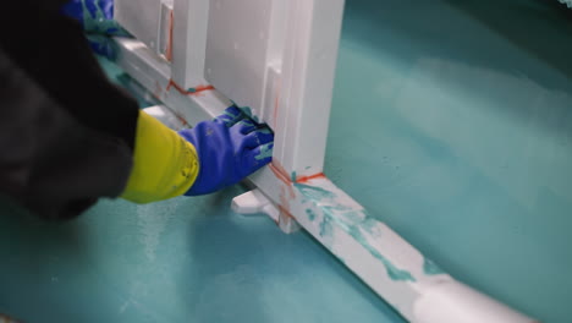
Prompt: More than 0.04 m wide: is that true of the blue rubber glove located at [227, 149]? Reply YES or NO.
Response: YES.

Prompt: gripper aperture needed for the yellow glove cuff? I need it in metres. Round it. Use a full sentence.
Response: The yellow glove cuff is roughly 0.1 m across.

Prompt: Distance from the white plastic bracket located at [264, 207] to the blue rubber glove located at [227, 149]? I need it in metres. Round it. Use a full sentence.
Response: Between the blue rubber glove located at [227, 149] and the white plastic bracket located at [264, 207], the distance is 0.1 m.

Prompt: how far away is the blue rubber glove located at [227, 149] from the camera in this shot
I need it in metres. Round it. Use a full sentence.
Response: Along the camera's viewing axis, the blue rubber glove located at [227, 149] is 1.4 m out.

